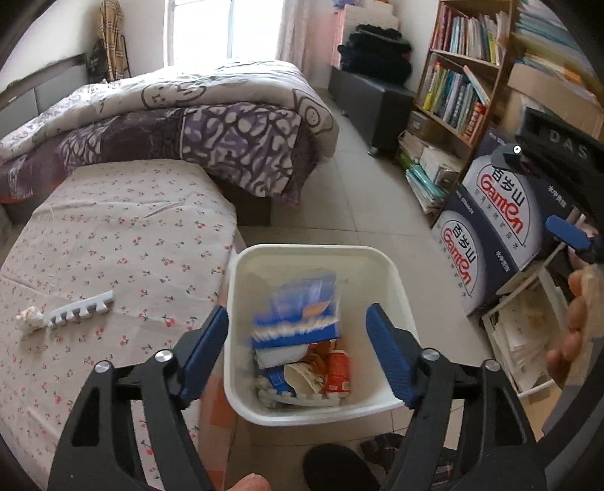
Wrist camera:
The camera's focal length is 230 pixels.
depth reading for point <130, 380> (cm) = 5.7
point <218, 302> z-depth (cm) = 25.0
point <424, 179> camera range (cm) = 77.2
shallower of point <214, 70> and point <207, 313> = point <207, 313>
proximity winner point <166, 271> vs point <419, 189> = point <166, 271>
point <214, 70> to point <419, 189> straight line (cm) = 107.3
